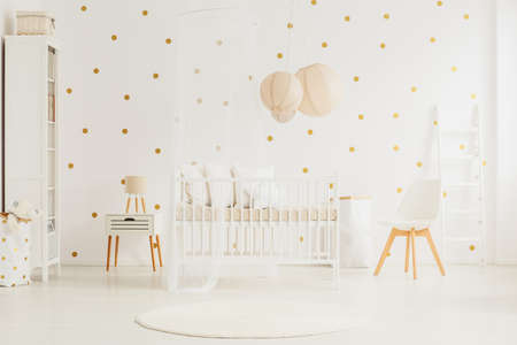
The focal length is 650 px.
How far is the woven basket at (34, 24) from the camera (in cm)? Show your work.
Edges: (15, 23), (55, 23)
Real span ≈ 29.4 cm
Apparent span = 55 − 15 = 40 px
Depth = focal length × real span / apparent span = 650 × 29.4 / 40 = 477.8 cm
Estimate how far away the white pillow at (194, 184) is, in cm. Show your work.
Edges: (193, 163), (198, 203)
Real span ≈ 26.6 cm
Apparent span = √((198 − 193)² + (203 − 163)²) = 40 px
Depth = focal length × real span / apparent span = 650 × 26.6 / 40 = 432.2 cm
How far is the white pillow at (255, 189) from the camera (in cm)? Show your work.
Edges: (232, 190), (275, 190)
Real span ≈ 29.0 cm
Apparent span = 275 − 232 = 43 px
Depth = focal length × real span / apparent span = 650 × 29.0 / 43 = 438.4 cm
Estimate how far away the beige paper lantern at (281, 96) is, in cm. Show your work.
Edges: (281, 70), (281, 122)
Real span ≈ 33.3 cm
Apparent span = 122 − 70 = 52 px
Depth = focal length × real span / apparent span = 650 × 33.3 / 52 = 416.2 cm
